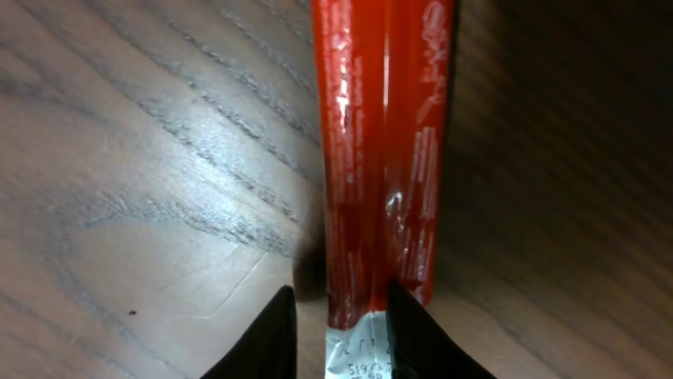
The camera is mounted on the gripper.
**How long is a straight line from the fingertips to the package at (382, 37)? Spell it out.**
Seventy-one millimetres.

